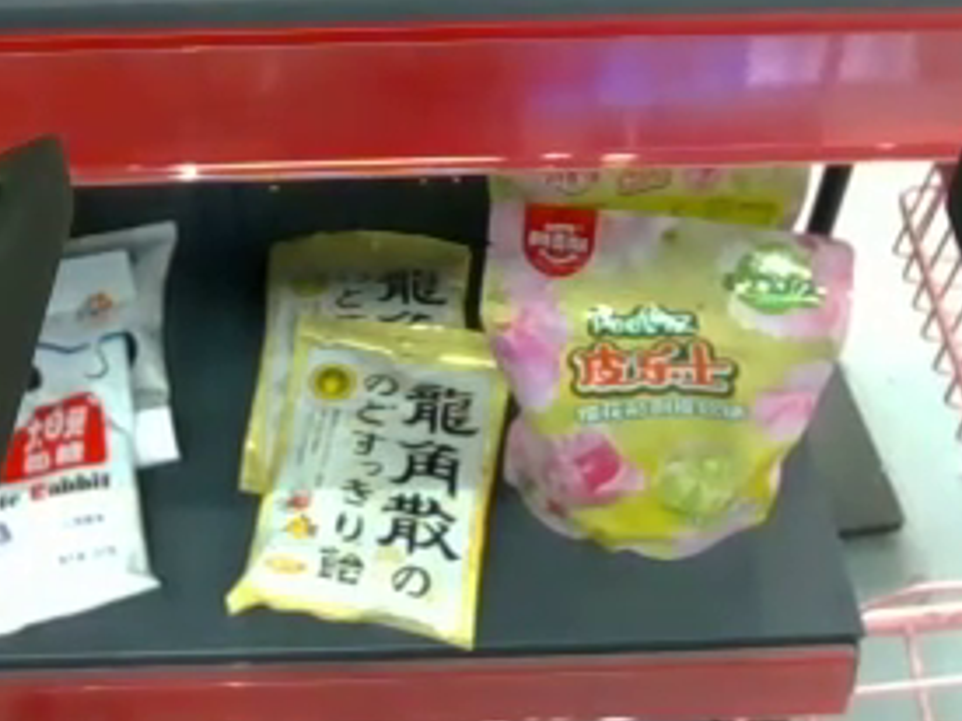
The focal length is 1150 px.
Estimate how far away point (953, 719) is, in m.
1.05
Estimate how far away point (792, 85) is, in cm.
30.1
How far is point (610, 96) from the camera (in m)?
0.30
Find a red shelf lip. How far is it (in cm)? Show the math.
Location: (176, 106)
Edges: (281, 31), (285, 178)
Size in the image = sqrt((285 - 281)**2 + (178 - 31)**2) = 147 px
Real size ~ 3.9 cm
Depth = focal length * real size / size in the image = 1150 * 3.9 / 147 = 30.5 cm
